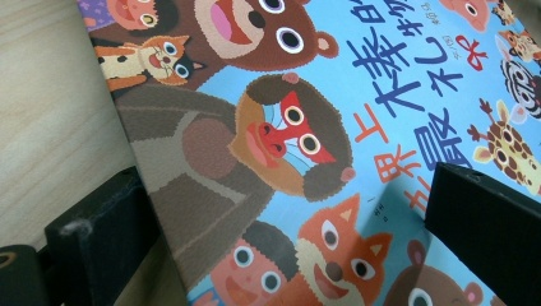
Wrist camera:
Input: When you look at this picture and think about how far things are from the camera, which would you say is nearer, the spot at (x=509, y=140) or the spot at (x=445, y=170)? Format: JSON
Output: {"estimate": "spot at (x=445, y=170)"}
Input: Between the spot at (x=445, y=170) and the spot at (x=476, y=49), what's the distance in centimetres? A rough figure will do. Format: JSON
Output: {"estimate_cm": 12}
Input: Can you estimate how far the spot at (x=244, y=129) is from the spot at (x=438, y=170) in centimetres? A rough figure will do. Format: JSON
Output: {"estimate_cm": 6}
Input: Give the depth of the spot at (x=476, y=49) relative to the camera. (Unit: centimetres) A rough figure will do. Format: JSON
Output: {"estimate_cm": 16}
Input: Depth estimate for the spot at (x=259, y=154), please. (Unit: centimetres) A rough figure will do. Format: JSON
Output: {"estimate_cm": 8}
